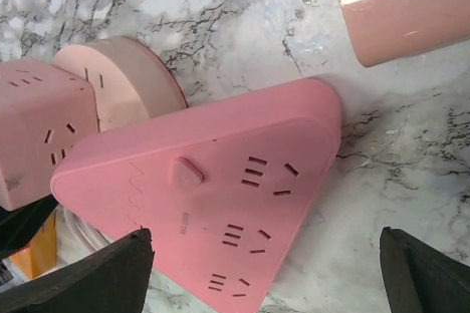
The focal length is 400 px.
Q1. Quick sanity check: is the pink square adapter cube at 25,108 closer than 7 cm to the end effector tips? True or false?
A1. False.

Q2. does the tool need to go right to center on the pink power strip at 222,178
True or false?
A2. False.

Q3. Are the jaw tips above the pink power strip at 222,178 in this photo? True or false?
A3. False.

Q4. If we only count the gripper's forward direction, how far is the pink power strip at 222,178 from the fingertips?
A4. ~28 mm.

